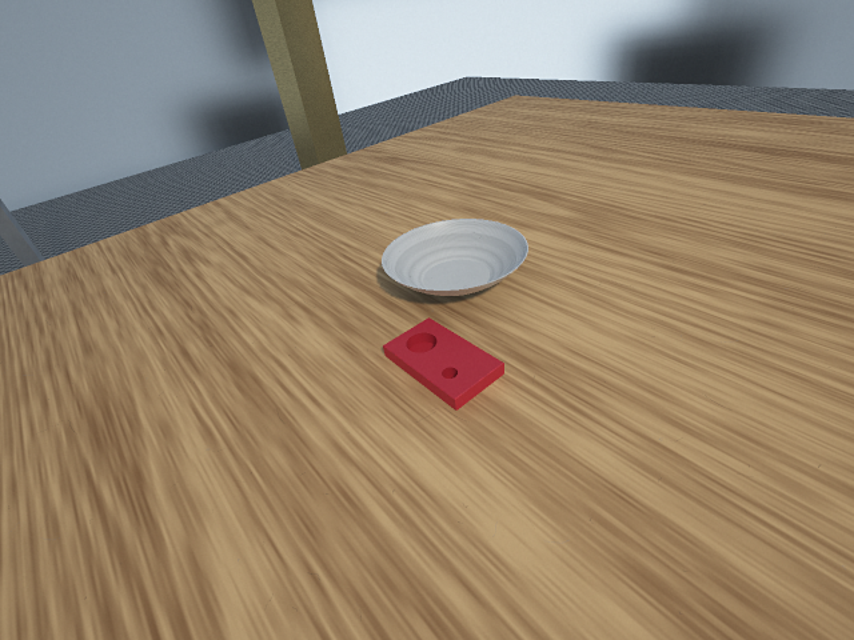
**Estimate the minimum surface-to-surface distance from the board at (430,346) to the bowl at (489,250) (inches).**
0.7 inches

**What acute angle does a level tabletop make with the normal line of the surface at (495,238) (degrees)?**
49°

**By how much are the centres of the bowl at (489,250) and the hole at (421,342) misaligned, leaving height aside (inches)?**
3.6 inches

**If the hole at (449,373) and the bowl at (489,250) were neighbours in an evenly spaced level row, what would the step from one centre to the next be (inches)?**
4.6 inches

